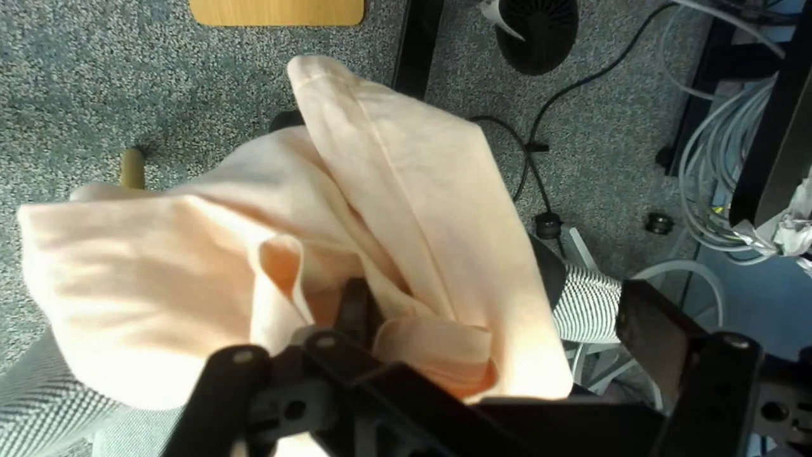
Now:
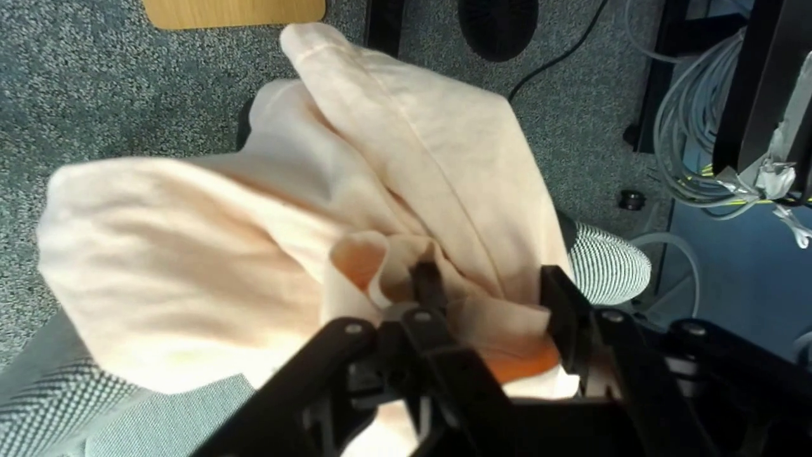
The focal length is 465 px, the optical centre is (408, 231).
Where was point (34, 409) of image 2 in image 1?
[36, 412]
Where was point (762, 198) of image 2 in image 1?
[780, 253]
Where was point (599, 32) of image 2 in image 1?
[640, 51]
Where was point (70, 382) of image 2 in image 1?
[70, 391]
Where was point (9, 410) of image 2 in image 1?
[17, 409]
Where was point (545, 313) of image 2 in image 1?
moved
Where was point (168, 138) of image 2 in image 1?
[201, 130]
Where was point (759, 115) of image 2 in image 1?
[781, 171]
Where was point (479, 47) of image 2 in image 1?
[514, 60]
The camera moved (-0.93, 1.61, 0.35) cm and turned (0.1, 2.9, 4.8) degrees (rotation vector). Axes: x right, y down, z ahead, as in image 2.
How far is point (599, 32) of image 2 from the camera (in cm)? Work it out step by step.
Same point in image 1: (640, 51)
Lens distortion: small
Corrected for the turn = (640, 51) rotated by (-0.1, -2.9, -4.8) degrees = (596, 39)
Shift in y = 39 − 32 = 7 px, too small to triangulate
Depth by eye ≈ 120.9 cm
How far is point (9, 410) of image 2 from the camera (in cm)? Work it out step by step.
Same point in image 1: (17, 409)
Lens distortion: small
Corrected for the turn = (17, 409) rotated by (-0.1, -2.9, -4.8) degrees = (-8, 453)
Shift in y = 453 − 410 = 43 px
Pixels from centre = 453 − 231 = 222 px
Depth = (focal length × move down − pixels from centre × move ahead) ÷ shift = (465 × 1.61 − 222 × 0.35) ÷ 43 = (748.65 − 77.7) ÷ 43 = 670.95 ÷ 43 = 15.6 cm
